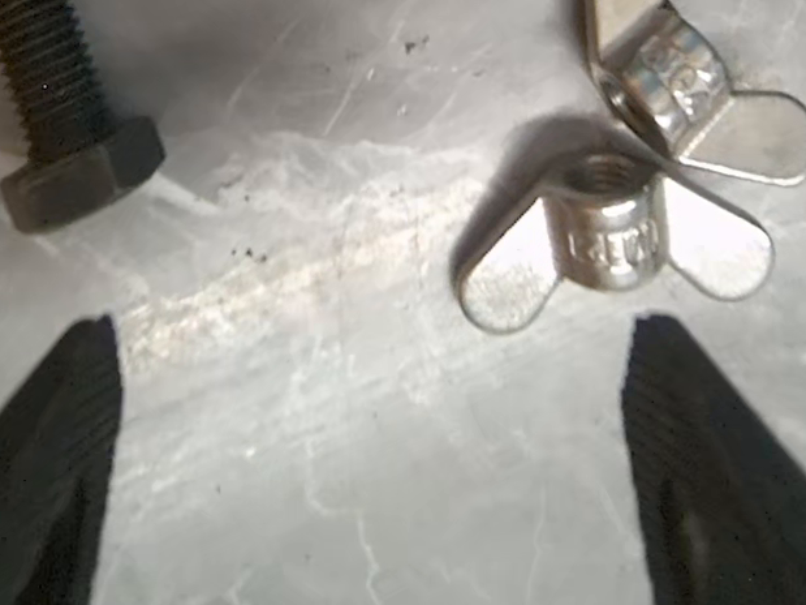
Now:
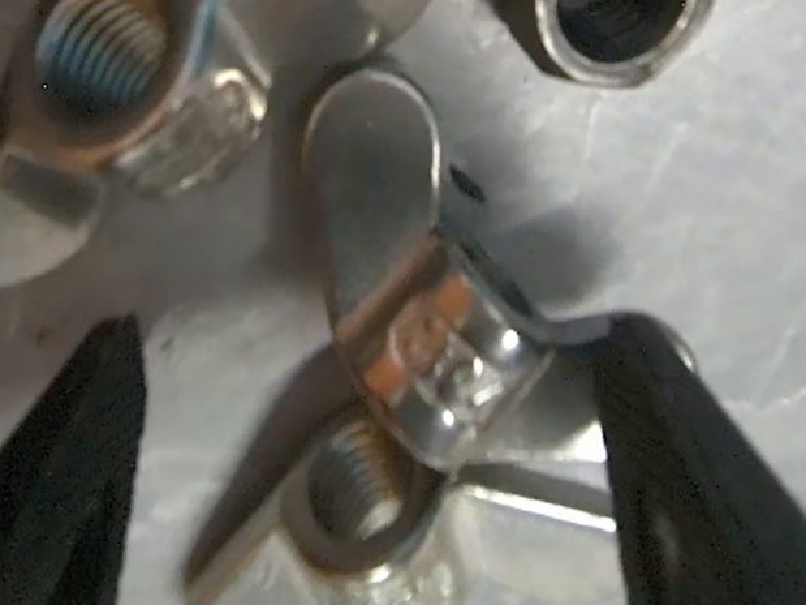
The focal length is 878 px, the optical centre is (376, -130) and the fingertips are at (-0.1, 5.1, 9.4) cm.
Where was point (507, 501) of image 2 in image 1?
[694, 200]
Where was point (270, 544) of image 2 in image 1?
[530, 209]
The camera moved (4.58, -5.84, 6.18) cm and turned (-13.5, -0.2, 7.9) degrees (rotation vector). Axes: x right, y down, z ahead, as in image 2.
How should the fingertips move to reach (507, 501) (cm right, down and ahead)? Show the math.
In image 1: (694, 200)
Lens distortion: small
With the camera's turn undone = (694, 200) rotated by (13.5, 0.2, -7.9) degrees = (707, -63)
Disparity in y = -63 - 501 = -564 px
Pixels from centre = -63 - (-130) = 67 px
Depth = (focal length × move down - pixels from centre × move ahead) / disparity = (878 × (-5.84) - 67 × 6.18) / (-564) = (-5127.52 - 414.06) / (-564) = -5541.58 / (-564) = 9.8 cm
Right of the camera ≈ 1.5 cm
Down from the camera ≈ 6.6 cm
From the fingertips = (right, down, depth) - fingertips = (1.5, 6.6, 9.8) - (-0.1, 5.1, 9.4) = (1.6, 1.5, 0.4) cm
Would the fingertips close on that exact spot? maybe
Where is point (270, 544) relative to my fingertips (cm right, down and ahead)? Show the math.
In image 1: (530, 209)
Lens distortion: small
With the camera's turn undone = (530, 209) rotated by (13.5, 0.2, -7.9) degrees = (553, -35)
Disparity in y = -35 - 544 = -579 px
Pixels from centre = -35 - (-130) = 95 px
Depth = (focal length × move down - pixels from centre × move ahead) / disparity = (878 × (-5.84) - 95 × 6.18) / (-579) = (-5127.52 - 587.1) / (-579) = -5714.62 / (-579) = 9.9 cm
Right of the camera ≈ -1.2 cm
Down from the camera ≈ 7.1 cm
From the fingertips = (right, down, depth) - fingertips = (-1.2, 7.1, 9.9) - (-0.1, 5.1, 9.4) = (-1.1, 2.0, 0.5) cm
Would the fingertips close on that exact spot? no
